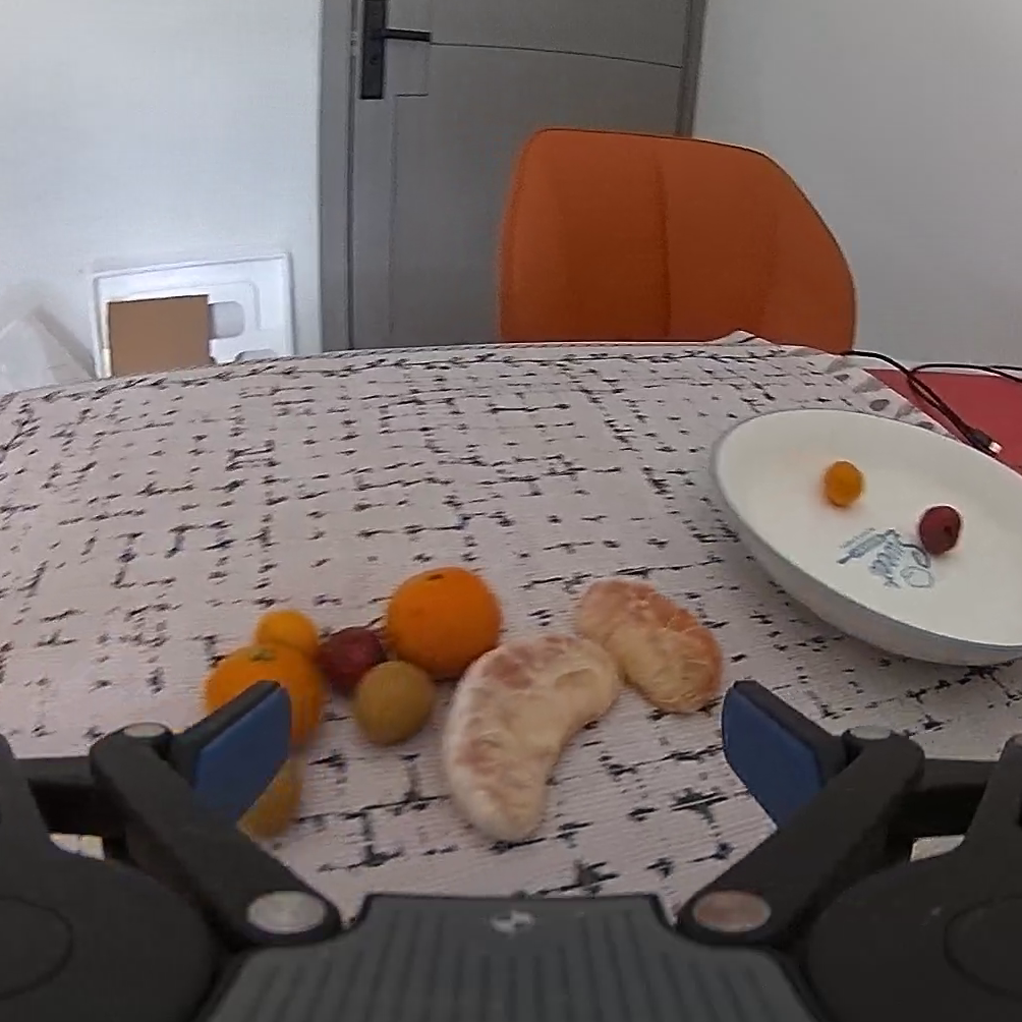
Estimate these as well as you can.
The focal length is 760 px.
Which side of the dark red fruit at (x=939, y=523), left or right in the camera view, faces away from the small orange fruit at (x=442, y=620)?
Right
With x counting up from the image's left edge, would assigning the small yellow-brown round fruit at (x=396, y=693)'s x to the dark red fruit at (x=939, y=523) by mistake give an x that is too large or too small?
Too small
